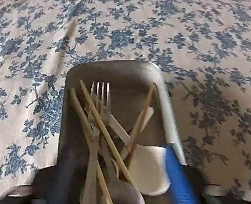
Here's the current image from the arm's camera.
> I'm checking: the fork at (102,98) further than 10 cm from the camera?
yes
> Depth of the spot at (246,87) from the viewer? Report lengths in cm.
34.4 cm
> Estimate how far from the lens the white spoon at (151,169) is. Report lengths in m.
0.230 m
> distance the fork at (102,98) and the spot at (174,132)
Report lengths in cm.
10.0 cm
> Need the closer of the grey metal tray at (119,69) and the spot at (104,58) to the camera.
the grey metal tray at (119,69)
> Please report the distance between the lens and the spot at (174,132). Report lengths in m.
0.226 m
